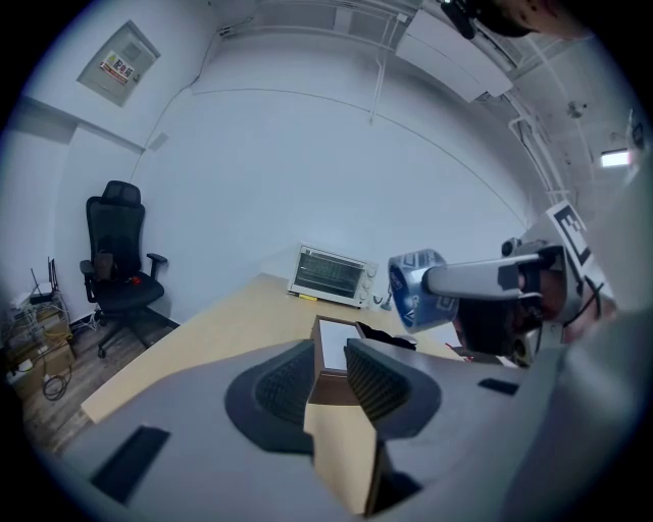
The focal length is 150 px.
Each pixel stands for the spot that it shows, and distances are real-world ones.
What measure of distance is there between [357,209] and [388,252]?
14.15 inches

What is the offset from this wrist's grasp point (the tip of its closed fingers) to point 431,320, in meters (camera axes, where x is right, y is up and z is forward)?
(0.092, -0.005, 0.017)

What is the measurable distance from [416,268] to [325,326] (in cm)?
33.1

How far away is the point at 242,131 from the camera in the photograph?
0.822 meters

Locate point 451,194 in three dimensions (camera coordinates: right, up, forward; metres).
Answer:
(1.018, 0.550, 1.007)

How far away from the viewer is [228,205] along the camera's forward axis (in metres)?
0.886

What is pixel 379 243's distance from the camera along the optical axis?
1004 mm

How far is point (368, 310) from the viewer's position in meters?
0.841

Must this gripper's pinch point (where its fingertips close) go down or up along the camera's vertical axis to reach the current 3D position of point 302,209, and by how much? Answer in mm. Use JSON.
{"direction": "up", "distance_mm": 378}

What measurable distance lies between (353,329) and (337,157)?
1.016 metres

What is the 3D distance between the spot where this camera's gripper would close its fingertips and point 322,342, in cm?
24.8

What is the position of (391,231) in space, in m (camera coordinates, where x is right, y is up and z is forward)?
(0.436, 0.198, 1.002)

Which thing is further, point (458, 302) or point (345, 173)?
point (345, 173)

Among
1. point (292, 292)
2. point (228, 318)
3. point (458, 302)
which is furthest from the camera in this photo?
point (292, 292)

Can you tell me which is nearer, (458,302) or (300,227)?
(458,302)

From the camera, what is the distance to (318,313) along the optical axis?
648 mm

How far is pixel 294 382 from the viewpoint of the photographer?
8.0 cm

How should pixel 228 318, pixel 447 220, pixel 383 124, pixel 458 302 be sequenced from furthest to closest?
pixel 447 220 > pixel 383 124 > pixel 228 318 > pixel 458 302

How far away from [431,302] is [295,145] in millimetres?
1151

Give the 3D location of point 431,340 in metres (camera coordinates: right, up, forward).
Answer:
(0.504, -0.389, 0.620)

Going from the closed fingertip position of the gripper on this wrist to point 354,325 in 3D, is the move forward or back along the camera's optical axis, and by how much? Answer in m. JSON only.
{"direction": "forward", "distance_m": 0.309}

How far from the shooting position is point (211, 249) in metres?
0.910

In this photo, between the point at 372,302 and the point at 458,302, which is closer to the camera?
the point at 458,302

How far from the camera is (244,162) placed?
86.0 centimetres

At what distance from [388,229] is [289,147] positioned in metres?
0.874

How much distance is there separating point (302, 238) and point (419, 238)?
2.750 feet

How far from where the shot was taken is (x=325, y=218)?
95.4cm
